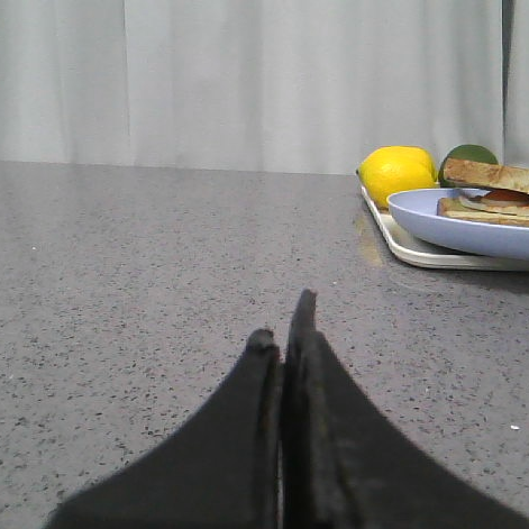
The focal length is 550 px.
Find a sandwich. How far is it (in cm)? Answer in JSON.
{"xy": [522, 215], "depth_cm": 46.4}
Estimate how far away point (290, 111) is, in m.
0.752
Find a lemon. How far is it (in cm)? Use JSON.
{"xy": [395, 173], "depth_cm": 58.6}
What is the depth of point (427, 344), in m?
0.333
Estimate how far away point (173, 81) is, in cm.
72.8
